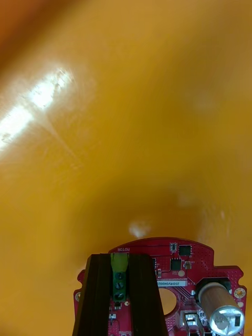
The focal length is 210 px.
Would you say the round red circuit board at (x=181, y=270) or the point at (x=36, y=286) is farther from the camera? the point at (x=36, y=286)
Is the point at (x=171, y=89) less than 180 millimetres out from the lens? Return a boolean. true
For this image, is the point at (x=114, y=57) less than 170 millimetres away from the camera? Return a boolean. true
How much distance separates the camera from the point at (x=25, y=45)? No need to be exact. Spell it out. ninety-three millimetres
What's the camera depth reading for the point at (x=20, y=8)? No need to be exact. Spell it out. eighty-eight millimetres
